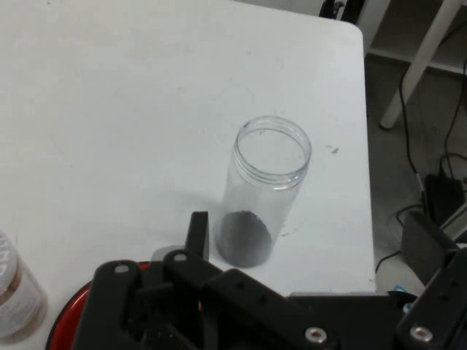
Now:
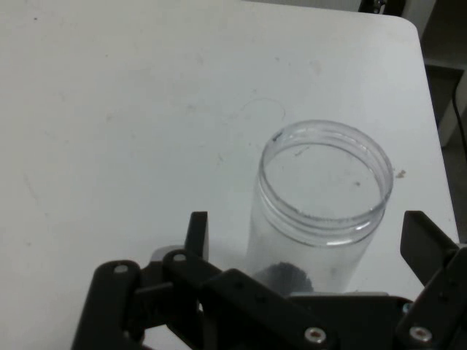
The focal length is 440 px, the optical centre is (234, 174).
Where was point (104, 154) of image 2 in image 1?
[112, 124]
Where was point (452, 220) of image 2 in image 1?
[368, 185]
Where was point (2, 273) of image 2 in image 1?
[40, 209]
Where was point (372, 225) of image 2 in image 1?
[299, 178]
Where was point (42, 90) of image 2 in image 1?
[58, 67]
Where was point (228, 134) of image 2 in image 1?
[208, 113]
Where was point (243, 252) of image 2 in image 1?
[219, 199]
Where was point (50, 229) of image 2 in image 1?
[74, 178]
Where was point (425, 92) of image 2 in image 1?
[361, 89]
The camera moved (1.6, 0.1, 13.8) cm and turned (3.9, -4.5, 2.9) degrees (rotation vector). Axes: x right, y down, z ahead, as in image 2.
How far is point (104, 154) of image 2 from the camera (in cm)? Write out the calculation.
In image 1: (112, 124)
Lens distortion: small
Corrected for the turn = (112, 124) rotated by (-3.9, 4.5, -2.9) degrees = (147, 160)
Shift in x = 147 - 104 = 43 px
Pixels from centre = 147 - 234 = -87 px
Depth = (focal length * move right - pixels from centre * move ahead) / shift = (440 * 1.6 - (-87) * 13.8) / 43 = (704 - (-1200.6)) / 43 = 1904.6 / 43 = 44.3 cm
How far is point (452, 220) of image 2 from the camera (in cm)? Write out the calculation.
In image 1: (368, 185)
Lens distortion: small
Corrected for the turn = (368, 185) rotated by (-3.9, 4.5, -2.9) degrees = (408, 208)
Shift in x = 408 - 452 = -44 px
Pixels from centre = 408 - 234 = 174 px
Depth = (focal length * move right - pixels from centre * move ahead) / shift = (440 * 1.6 - 174 * 13.8) / (-44) = (704 - 2401.2) / (-44) = -1697.2 / (-44) = 38.6 cm
